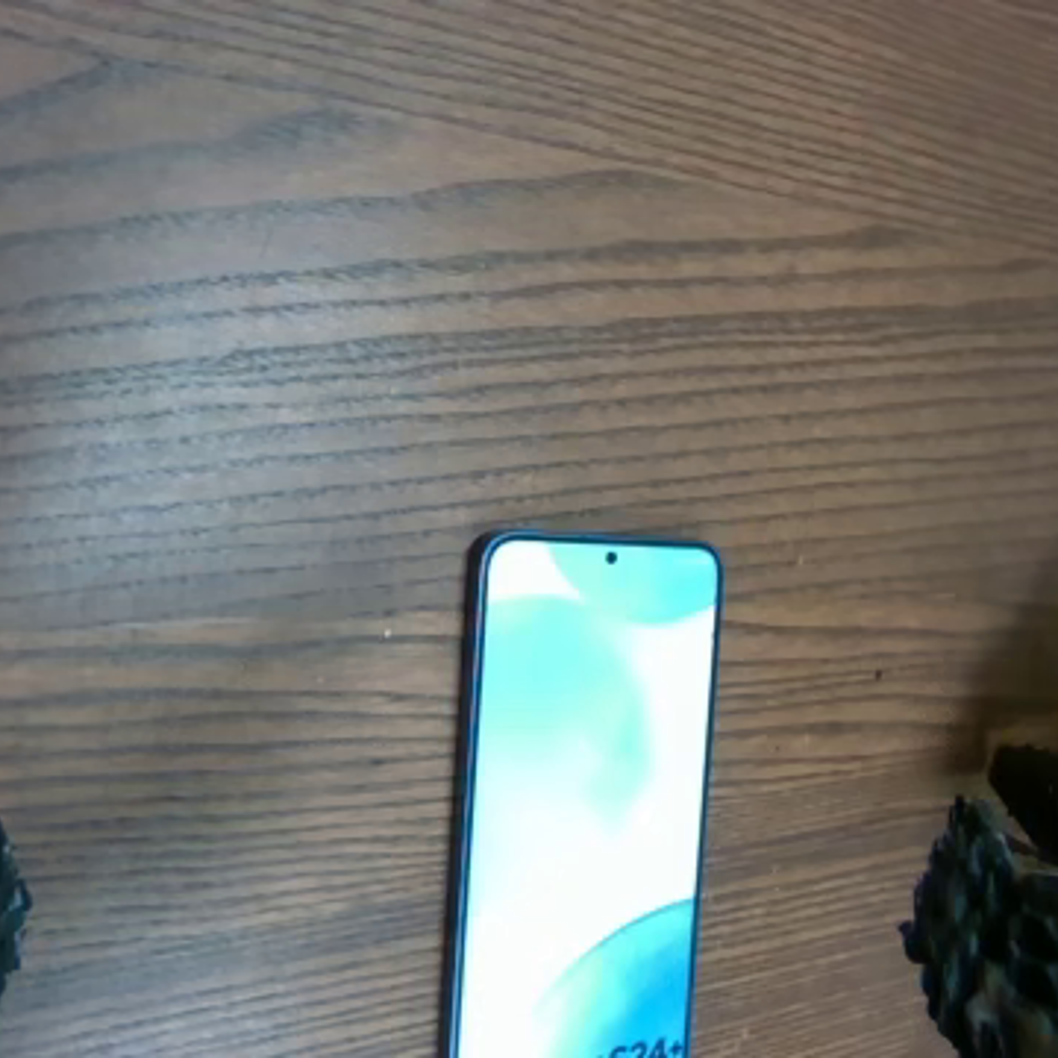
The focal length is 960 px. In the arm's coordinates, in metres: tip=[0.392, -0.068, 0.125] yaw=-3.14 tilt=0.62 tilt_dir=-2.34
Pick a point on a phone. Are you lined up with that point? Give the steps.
Phone: pixel (592, 636)
Going straight down, the gripper lands at: (213, 666)
Error right in the picture ≈ 0.095 m
Error up in the picture ≈ 0.003 m
Picture right, in the arm's axes = (cos(yaw), sin(yaw)) = (cos(-3.14), sin(-3.14)) = (-1.000, -0.002)
Picture up, in the arm's axes = (-sin(yaw), cos(yaw)) = (0.002, -1.000)
Move = error right * picture right + error up * picture up = 0.095 * (-1.000, -0.002) + 0.003 * (0.002, -1.000) = (-0.095, -0.003) m
Target = tip + move = (0.392, -0.068) + (-0.095, -0.003) = (0.297, -0.071) m
Length of the move = sqrt((-0.095)^2 + (-0.003)^2) = 0.095 m
Lined up (within 0.02 m)? 0.095 >= 0.02, so no
